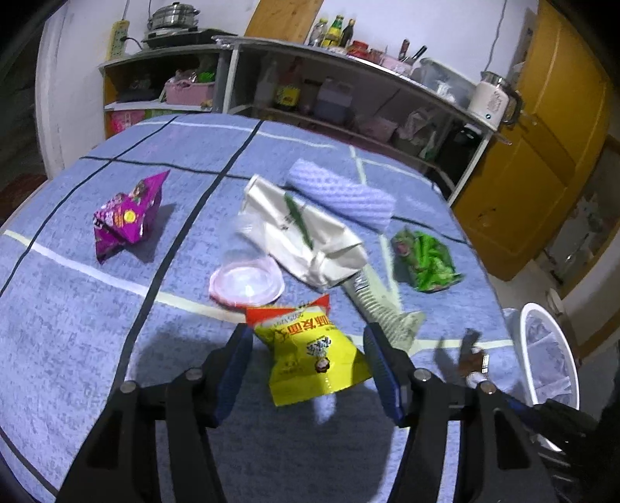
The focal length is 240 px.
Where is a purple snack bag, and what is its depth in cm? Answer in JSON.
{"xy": [123, 221], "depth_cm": 11.5}
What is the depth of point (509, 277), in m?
1.219
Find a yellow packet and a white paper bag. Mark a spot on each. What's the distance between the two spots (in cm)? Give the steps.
Yellow packet: pixel (315, 358), depth ≈ 10.2 cm
White paper bag: pixel (336, 255), depth ≈ 14.9 cm
Gap across the image ≈ 5.0 cm
Depth gap = 14.9 - 10.2 = 4.7 cm
Total distance = √(gap across the image² + depth gap²) = √(5.0² + 4.7²) = 6.9 cm
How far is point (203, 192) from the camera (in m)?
0.202
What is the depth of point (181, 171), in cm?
21.9
